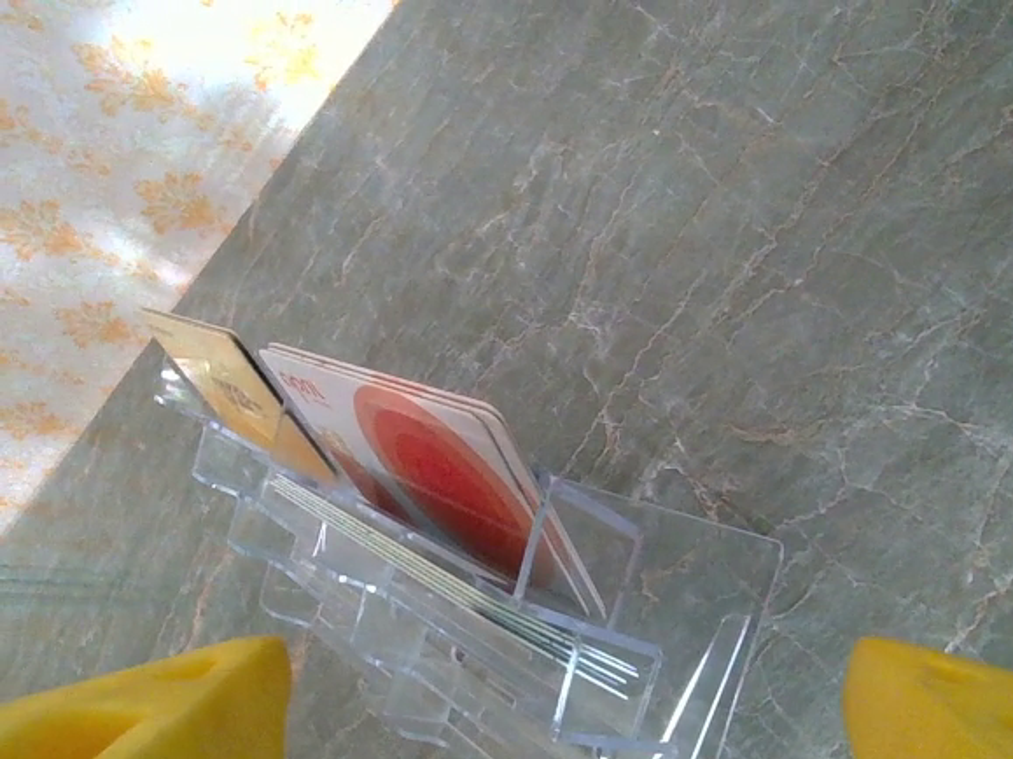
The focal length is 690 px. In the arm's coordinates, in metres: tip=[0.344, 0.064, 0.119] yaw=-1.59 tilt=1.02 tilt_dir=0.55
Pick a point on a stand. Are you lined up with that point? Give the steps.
Stand: pixel (592, 717)
Spot straight below the gripper: (846, 667)
Error right in the image ≈ -0.032 m
Error up in the image ≈ -0.010 m
Image right, in the arm's axes = (cos(yaw), sin(yaw)) = (cos(-1.59), sin(-1.59)) = (-0.019, -1.000)
Image up, in the arm's axes = (-sin(yaw), cos(yaw)) = (1.000, -0.019)
Move = error right × image right + error up × image up = -0.032 × (-0.019, -1.000) + (-0.010) × (1.000, -0.019) = (-0.009, 0.032) m
Target = tip + move = (0.344, 0.064) + (-0.009, 0.032) = (0.335, 0.096) m
Length of the move = √((-0.009)² + 0.032²) = 0.033 m
Lined up (within 0.02 m)? 0.033 ≥ 0.02, so no
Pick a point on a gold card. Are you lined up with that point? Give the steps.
Gold card: pixel (207, 354)
Spot straight below the gripper: (846, 667)
Error right in the image ≈ -0.135 m
Error up in the image ≈ 0.086 m
Image right, in the arm's axes = (cos(yaw), sin(yaw)) = (cos(-1.59), sin(-1.59)) = (-0.019, -1.000)
Image up, in the arm's axes = (-sin(yaw), cos(yaw)) = (1.000, -0.019)
Move = error right × image right + error up × image up = -0.135 × (-0.019, -1.000) + 0.086 × (1.000, -0.019) = (0.089, 0.133) m
Target = tip + move = (0.344, 0.064) + (0.089, 0.133) = (0.433, 0.197) m
Length of the move = √(0.089² + 0.133²) = 0.160 m
Lined up (within 0.02 m)? 0.160 ≥ 0.02, so no
